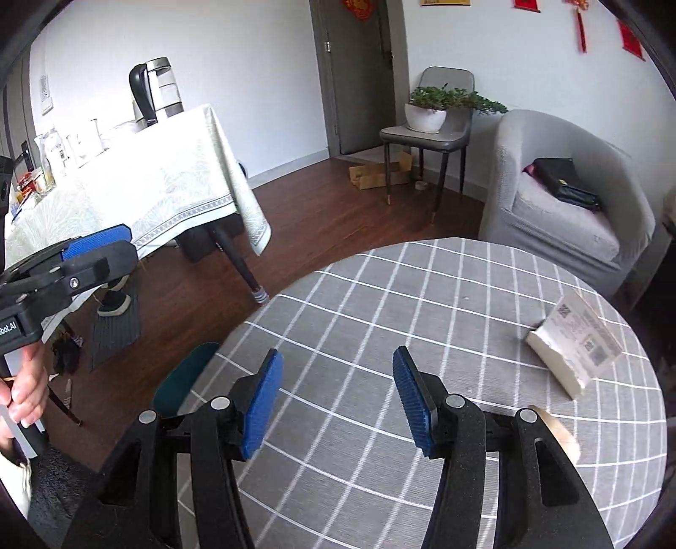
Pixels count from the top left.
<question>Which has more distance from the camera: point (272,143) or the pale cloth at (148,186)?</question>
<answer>point (272,143)</answer>
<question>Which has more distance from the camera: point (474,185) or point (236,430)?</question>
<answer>point (474,185)</answer>
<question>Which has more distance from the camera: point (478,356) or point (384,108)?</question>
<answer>point (384,108)</answer>
